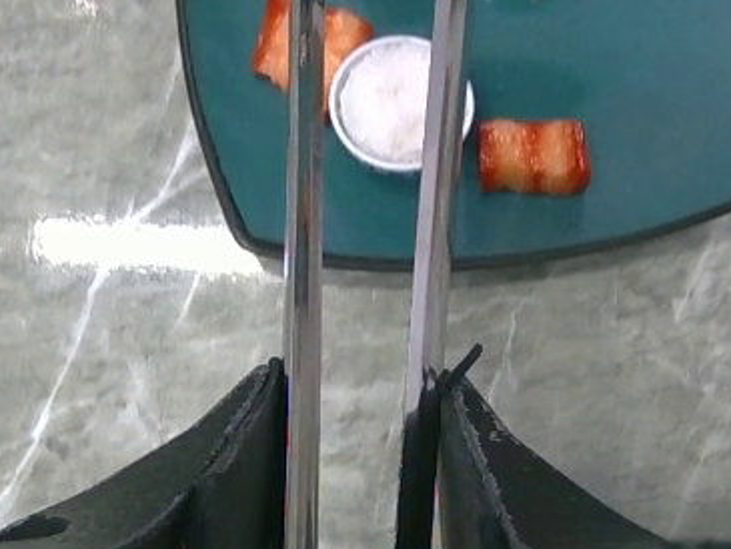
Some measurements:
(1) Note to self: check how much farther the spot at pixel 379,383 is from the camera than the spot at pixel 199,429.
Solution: ~0.145 m
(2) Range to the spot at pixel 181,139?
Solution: ~0.266 m
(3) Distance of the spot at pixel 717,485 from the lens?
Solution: ~0.249 m
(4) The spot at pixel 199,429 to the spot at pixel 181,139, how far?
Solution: ~0.174 m
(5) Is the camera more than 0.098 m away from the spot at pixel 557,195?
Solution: yes
